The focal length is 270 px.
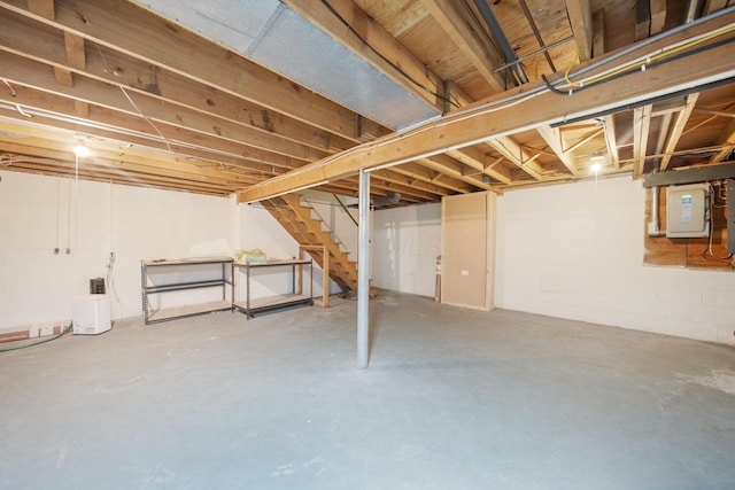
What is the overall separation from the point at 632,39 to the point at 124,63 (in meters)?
2.95

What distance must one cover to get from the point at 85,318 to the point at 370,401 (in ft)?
12.7

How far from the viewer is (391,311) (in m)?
4.72

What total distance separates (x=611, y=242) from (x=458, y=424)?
379 centimetres

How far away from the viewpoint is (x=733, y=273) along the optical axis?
10.6 feet

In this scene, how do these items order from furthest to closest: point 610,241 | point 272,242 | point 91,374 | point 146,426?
point 272,242
point 610,241
point 91,374
point 146,426

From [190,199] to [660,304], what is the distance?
7.31m

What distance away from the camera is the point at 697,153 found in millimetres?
3086

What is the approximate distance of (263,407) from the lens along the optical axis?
1991 millimetres

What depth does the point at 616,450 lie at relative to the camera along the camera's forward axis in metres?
1.61

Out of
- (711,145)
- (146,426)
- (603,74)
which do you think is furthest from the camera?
(711,145)

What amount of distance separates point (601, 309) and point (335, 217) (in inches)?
198

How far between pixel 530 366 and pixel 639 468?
1180mm

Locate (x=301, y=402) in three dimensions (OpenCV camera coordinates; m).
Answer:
(-0.50, 1.19, 2.07)

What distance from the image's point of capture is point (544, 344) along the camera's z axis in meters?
3.21

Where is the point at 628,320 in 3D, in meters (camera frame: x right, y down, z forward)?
(3.65, 1.06, 3.81)

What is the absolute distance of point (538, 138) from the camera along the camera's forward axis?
116 inches

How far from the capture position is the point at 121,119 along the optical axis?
2.28 m

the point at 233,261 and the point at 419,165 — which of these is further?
the point at 233,261

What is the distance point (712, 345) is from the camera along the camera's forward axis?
3.17 m

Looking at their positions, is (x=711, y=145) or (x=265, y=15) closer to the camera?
(x=265, y=15)

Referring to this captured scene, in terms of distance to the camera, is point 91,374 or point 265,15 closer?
point 265,15

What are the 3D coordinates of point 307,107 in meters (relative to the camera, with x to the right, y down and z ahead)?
(-0.46, -1.06, 2.09)
